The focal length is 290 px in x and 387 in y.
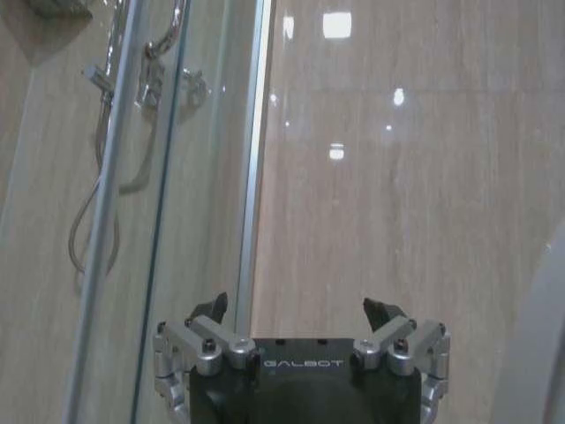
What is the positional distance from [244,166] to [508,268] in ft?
1.969

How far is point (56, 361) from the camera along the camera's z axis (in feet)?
2.558

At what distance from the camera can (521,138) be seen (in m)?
0.639

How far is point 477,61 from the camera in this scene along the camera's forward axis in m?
0.694

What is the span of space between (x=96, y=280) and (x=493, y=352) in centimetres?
67.6

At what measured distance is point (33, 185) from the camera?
92.2cm

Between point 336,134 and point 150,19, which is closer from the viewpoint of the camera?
point 150,19

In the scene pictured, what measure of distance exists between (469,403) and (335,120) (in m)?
0.531

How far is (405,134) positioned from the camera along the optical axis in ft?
2.214

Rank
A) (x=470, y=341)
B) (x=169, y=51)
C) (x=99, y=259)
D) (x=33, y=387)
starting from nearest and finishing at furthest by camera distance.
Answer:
(x=99, y=259) → (x=169, y=51) → (x=470, y=341) → (x=33, y=387)

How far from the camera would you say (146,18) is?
1.252ft

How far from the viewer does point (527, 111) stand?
65.2cm

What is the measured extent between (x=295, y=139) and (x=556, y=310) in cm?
53.3

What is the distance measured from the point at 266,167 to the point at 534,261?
60.1 cm

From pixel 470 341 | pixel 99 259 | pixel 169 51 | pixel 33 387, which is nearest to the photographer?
pixel 99 259

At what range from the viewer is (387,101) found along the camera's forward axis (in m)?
0.703

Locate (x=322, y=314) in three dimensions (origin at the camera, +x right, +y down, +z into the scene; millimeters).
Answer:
(86, 156, 601)

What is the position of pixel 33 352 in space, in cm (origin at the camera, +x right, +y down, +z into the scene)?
(-70.1, 28.8, 80.0)

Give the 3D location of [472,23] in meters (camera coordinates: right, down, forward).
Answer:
(0.492, -0.375, 0.715)

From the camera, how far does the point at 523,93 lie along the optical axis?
663 mm

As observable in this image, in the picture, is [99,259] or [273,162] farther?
[273,162]

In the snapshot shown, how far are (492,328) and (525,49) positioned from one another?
522 mm

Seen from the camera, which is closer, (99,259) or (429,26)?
(99,259)
